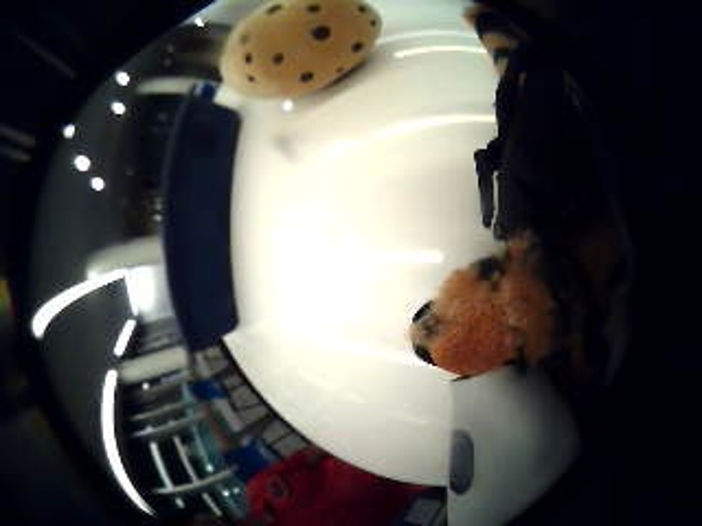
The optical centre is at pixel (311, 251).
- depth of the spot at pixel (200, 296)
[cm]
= 20.5
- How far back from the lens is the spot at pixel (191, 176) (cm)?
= 17.3
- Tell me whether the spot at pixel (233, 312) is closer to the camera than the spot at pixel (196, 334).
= no
